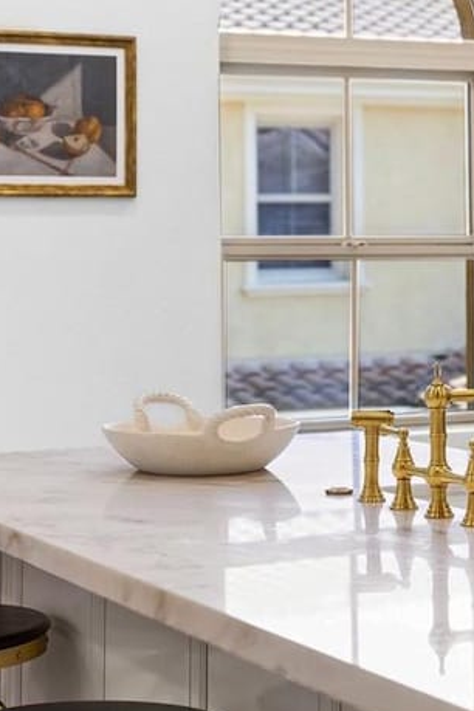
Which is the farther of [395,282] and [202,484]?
[395,282]

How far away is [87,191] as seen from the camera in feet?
15.5

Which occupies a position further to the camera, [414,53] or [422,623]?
[414,53]

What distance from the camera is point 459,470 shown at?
3119mm

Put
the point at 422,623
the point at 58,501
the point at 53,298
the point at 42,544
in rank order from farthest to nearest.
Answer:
the point at 53,298
the point at 58,501
the point at 42,544
the point at 422,623

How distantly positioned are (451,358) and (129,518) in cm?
283

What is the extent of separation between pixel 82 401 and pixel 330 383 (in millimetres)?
888

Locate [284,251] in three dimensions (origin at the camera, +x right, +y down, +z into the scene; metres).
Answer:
(0.14, -0.30, 5.13)

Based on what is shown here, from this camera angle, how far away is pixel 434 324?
5.37 m

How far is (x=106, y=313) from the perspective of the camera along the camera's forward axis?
477cm

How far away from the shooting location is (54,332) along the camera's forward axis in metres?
4.72

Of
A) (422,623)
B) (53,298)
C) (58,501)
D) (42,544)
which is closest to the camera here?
(422,623)

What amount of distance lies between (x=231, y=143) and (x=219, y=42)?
34 cm

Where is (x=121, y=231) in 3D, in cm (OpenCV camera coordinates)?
(-31, -33, 478)

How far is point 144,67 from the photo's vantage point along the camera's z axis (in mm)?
4795

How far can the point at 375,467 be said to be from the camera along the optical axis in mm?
2883

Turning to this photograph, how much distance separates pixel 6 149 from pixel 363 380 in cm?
134

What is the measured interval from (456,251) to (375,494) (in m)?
2.57

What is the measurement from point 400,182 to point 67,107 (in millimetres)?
1138

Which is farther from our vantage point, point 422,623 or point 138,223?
point 138,223

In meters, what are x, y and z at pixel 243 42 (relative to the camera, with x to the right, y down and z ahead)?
(0.02, -0.89, 5.02)

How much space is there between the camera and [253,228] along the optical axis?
5.17 m

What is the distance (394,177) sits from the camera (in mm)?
5302
